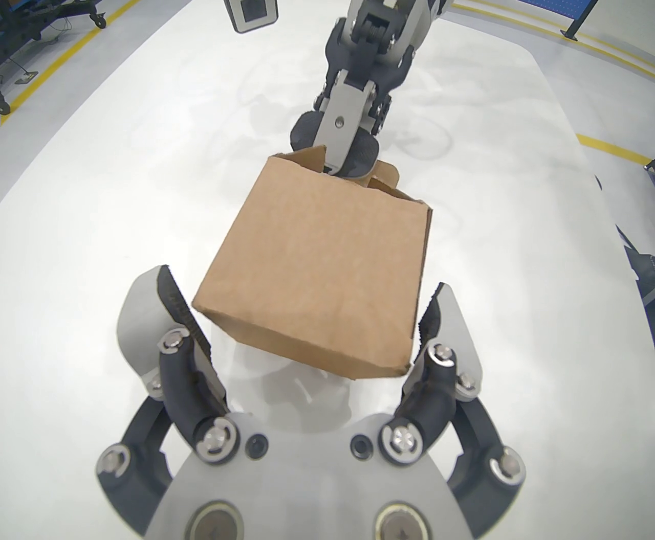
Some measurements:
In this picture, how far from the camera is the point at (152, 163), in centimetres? 21.3 cm.
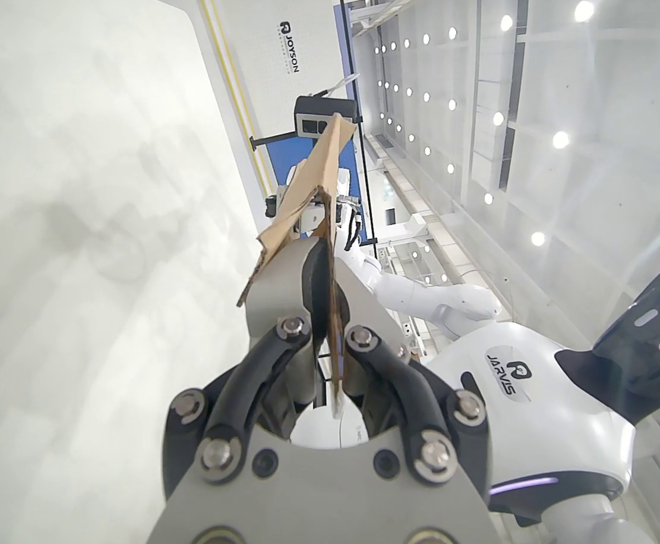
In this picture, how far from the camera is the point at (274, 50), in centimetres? 243.5 cm.
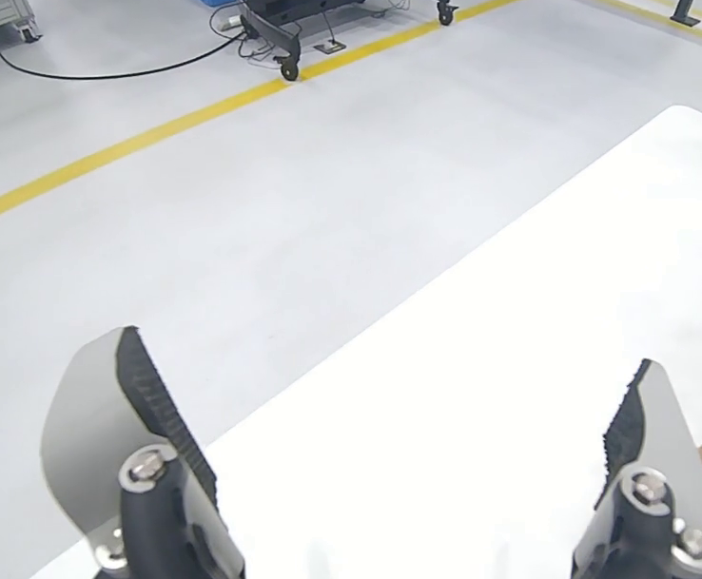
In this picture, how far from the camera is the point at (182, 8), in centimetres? 272.5 cm.
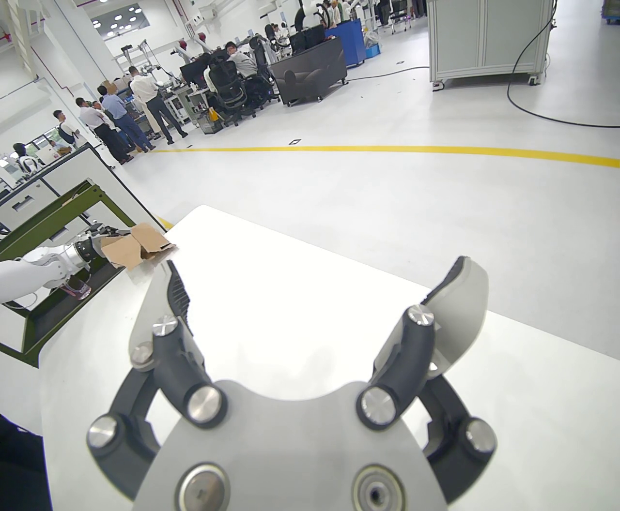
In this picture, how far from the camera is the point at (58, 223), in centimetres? 68.9 cm.
